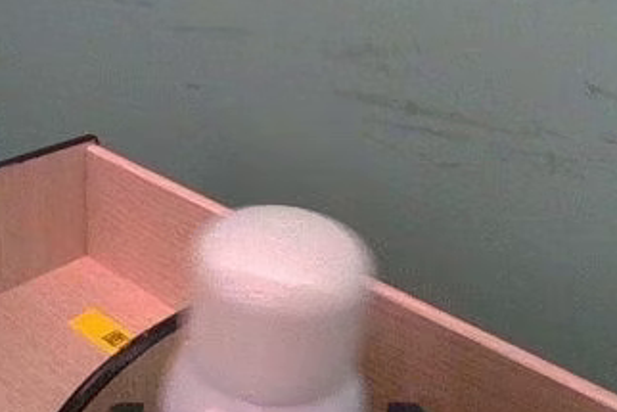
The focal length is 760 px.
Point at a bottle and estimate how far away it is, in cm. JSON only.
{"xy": [263, 401], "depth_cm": 14.3}
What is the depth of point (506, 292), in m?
0.312
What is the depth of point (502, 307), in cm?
31.6
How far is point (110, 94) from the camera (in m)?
0.403
